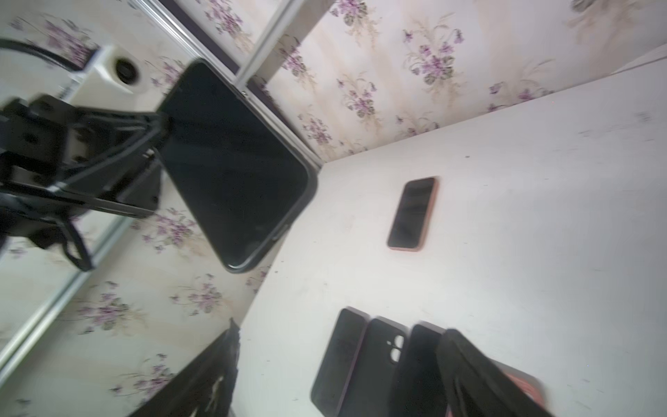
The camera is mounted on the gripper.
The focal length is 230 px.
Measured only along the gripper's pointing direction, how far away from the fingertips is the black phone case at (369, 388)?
approx. 12.9 cm

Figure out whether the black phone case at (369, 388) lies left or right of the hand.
right

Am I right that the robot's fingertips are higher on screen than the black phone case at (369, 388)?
yes

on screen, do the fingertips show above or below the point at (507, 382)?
above

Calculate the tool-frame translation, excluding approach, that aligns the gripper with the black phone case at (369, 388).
right 4.7 cm; down 28.4 cm

